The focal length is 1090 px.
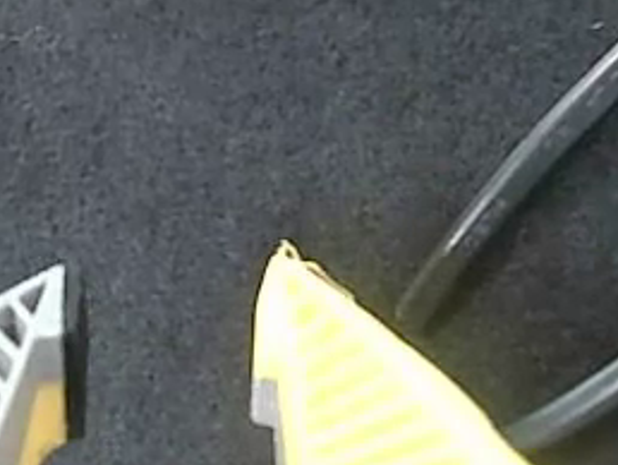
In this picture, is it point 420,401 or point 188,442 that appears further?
point 188,442

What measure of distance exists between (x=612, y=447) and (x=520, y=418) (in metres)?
0.011

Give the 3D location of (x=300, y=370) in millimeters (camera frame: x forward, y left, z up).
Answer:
(111, 1, -14)

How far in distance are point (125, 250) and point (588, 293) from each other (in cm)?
6.1

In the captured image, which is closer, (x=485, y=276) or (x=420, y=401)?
(x=420, y=401)

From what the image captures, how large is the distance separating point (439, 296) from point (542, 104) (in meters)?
0.028

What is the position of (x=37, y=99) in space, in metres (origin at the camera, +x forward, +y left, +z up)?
(0.160, 0.041, 0.020)

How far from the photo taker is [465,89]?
0.149 metres

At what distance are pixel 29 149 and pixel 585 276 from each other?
0.079m

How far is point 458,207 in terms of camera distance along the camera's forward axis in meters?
0.148

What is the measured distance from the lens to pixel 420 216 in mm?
149

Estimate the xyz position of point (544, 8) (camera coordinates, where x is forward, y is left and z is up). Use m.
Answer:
(0.148, -0.031, 0.030)

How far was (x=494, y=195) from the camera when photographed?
147 mm

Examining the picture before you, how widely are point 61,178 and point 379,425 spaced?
75mm

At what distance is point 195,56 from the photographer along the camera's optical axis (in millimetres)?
156

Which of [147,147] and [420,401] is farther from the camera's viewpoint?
[147,147]

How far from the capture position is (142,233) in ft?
0.510

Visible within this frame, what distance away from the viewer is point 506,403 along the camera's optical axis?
0.478ft

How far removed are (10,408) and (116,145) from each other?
60 mm

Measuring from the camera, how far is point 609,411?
143 mm

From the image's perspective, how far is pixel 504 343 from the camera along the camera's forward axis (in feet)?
0.479
